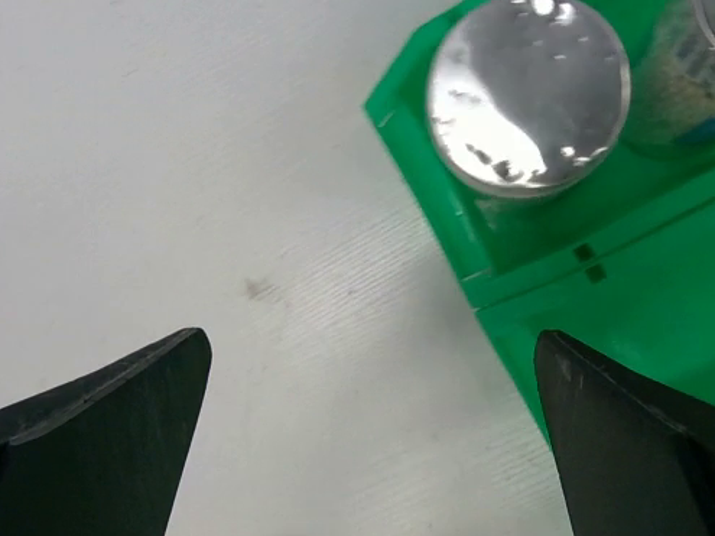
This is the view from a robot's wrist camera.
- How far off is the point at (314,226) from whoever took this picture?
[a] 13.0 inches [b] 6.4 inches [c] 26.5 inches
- a
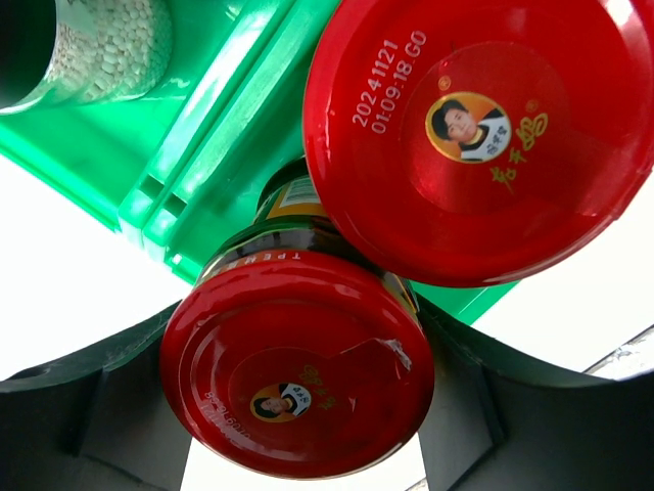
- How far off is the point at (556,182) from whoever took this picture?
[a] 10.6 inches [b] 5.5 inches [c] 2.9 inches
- c
